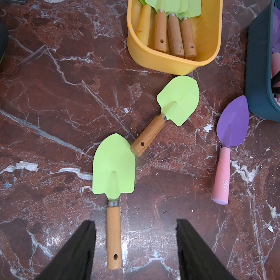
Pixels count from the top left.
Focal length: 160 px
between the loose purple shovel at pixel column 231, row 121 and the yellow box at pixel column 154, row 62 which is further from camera The loose purple shovel.
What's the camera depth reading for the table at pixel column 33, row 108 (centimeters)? 25.0 cm.
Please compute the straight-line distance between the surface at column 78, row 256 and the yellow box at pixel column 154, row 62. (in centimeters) 26.9 cm.
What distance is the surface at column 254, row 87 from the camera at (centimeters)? 32.8 cm.
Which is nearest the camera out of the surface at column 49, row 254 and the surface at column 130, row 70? The surface at column 49, row 254.
